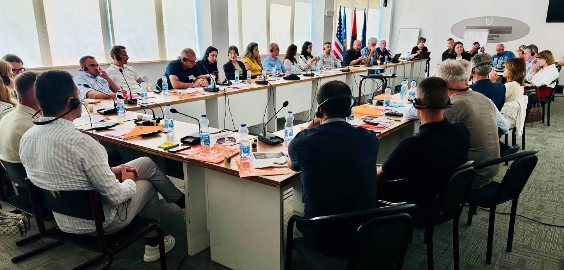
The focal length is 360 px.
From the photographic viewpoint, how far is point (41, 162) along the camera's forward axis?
1.62 metres

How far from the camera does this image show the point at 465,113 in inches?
91.0

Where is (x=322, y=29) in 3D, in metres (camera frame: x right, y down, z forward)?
(1.02, -2.70, 9.27)

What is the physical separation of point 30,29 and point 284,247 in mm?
4968

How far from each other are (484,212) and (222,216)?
7.03 ft

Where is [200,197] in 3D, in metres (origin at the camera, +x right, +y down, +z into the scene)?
(-0.51, 0.39, 2.28)

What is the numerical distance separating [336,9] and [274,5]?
9.00 feet

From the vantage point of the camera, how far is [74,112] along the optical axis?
5.65ft

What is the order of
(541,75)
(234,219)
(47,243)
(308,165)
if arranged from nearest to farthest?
(308,165)
(234,219)
(47,243)
(541,75)

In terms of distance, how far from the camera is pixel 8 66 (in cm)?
277

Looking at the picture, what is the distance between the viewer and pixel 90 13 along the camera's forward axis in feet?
18.3

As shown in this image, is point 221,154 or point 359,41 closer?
point 221,154

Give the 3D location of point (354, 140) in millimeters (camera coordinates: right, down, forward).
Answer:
(291, 21, 1458)

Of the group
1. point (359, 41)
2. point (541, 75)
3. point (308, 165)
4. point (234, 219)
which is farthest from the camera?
point (359, 41)

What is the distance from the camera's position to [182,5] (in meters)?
6.79

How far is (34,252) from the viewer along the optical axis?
228cm

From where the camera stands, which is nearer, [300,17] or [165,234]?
[165,234]

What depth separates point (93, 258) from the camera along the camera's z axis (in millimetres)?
2238

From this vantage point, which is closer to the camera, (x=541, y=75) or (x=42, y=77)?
(x=42, y=77)

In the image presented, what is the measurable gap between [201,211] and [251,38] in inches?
260

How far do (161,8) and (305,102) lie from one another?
10.6 feet

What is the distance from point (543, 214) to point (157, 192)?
2.95 meters

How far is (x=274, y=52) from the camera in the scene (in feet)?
21.3
